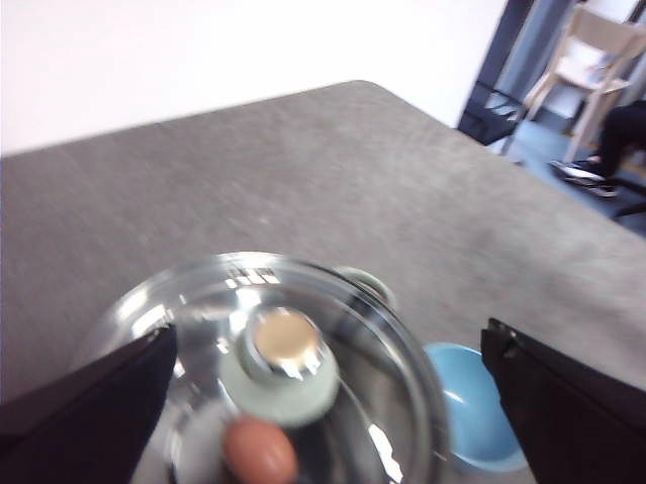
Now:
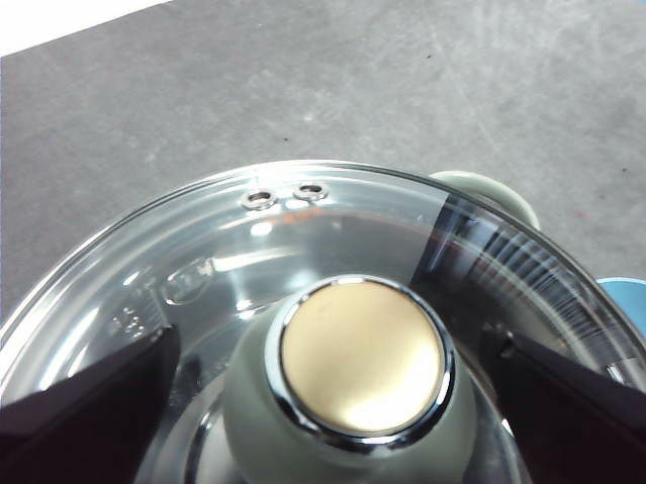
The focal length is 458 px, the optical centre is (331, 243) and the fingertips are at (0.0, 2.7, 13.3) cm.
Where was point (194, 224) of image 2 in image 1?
[197, 286]
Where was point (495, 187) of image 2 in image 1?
[371, 278]
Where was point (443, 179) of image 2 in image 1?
[339, 271]
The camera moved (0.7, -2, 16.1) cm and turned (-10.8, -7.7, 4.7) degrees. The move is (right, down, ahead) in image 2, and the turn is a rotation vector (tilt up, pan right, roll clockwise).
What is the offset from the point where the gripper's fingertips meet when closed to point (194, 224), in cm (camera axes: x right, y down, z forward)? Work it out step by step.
Match in image 1: (197, 286)
Lens distortion: small
Corrected for the turn = (197, 286) rotated by (10.8, 7.7, -4.7) degrees = (262, 207)
Shift in x = 262 − 194 = 68 px
Pixels from centre = 262 − 331 = -69 px
Depth = (focal length × move right − pixels from centre × move ahead) / shift = (458 × 0.7 − (-69) × 16.1) / 68 = (320.6 − (-1110.9)) / 68 = 1431.5 / 68 = 21.1 cm
Right of the camera = (x − centre x) × depth / focal length = (194 − 331) × 21.1 / 458 = -6.3 cm
Down from the camera = (y − centre y) × depth / focal length = (224 − 243) × 21.1 / 458 = -0.9 cm
From the fingertips = (right, down, depth) − fingertips = (-6.3, -0.9, 21.1) − (0.0, 2.7, 13.3) = (-6.3, -3.6, 7.8) cm
Is that point where the fingertips would close? no
